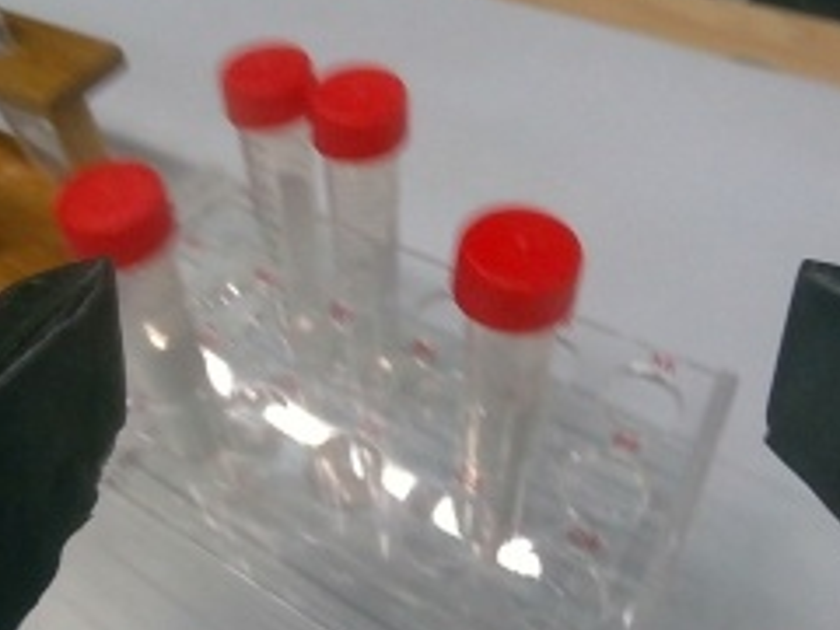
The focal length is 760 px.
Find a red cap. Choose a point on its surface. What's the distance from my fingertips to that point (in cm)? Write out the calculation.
Where the fingertips would meet: at (430, 299), depth: about 11.2 cm
Red cap: at (516, 267), depth: about 12.1 cm
Forward = object depth - fingertip depth = 12.1 - 11.2 = 0.9 cm
Right of the fingertips: about 1.4 cm
Down from the fingertips: about -0.4 cm
Total distance = sqrt(forward^2 + right^2 + down^2) = sqrt(0.9^2 + 1.4^2 + (-0.4)^2) = 1.7 cm
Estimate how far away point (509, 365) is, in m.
0.134
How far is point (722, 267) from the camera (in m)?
0.284
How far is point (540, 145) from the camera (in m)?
0.339
